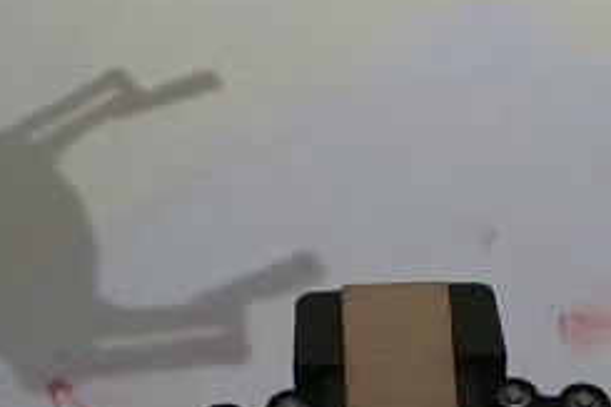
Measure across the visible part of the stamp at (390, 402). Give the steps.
Actual size ~ 1.6 cm
Opposite edges: (348, 404), (458, 399)
Size in the image = sqrt((458 - 348)**2 + (404 - 399)**2) = 110 px
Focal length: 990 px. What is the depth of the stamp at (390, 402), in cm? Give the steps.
Depth = focal length * actual size / size in the image = 990 * 1.6 / 110 = 14.4 cm
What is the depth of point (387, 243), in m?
0.306
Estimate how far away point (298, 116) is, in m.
0.343
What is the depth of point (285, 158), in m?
0.329
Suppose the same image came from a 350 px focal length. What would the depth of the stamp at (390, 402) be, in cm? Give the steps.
Depth = focal length * actual size / size in the image = 350 * 1.6 / 110 = 5.1 cm
